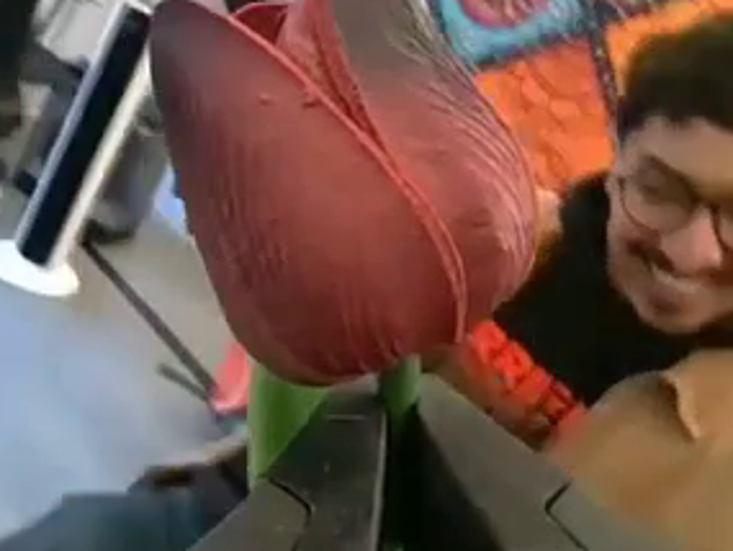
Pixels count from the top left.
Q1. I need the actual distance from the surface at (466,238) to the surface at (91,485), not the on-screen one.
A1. 2.08 m.

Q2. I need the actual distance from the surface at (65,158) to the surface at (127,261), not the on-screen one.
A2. 0.64 m.

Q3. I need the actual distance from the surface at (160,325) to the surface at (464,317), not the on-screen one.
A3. 2.91 m.

